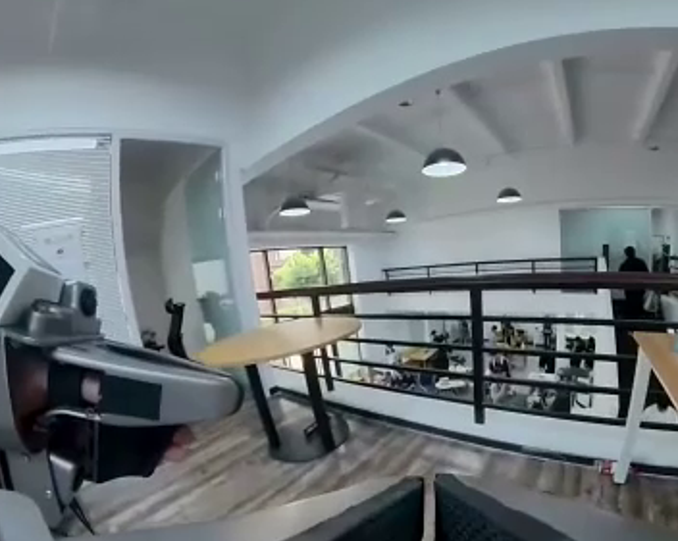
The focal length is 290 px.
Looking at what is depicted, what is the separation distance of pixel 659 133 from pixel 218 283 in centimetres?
763.0

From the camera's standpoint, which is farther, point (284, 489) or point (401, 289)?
point (401, 289)

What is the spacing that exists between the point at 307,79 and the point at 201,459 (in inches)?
108.25

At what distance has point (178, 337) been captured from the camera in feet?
10.550

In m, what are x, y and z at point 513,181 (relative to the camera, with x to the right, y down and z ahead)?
(3.794, -2.204, 5.831)

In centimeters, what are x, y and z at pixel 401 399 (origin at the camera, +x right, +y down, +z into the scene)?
(42.3, 93.8, 194.4)

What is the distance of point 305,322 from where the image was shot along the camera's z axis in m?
2.113

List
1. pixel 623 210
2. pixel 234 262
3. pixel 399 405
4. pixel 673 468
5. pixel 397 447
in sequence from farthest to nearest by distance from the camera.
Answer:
pixel 623 210
pixel 234 262
pixel 399 405
pixel 397 447
pixel 673 468

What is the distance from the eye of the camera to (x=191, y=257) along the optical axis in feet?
10.878

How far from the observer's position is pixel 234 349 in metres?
1.626

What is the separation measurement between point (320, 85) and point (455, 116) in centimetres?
357.7

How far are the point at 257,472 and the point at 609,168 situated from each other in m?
7.447

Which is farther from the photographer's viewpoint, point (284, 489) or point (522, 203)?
point (522, 203)

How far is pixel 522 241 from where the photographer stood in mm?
5830

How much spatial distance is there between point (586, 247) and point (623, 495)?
6.316 m

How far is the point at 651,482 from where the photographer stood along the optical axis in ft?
1.890

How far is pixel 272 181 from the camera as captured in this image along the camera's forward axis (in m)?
5.827

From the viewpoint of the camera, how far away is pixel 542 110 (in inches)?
162.80

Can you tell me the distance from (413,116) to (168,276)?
4396 mm

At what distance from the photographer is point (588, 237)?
494.9 centimetres

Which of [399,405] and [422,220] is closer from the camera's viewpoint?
[399,405]

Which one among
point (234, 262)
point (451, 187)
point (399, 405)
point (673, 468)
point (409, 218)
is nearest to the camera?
point (673, 468)

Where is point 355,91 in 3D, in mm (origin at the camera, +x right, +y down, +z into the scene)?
(49, -1154, 1824)
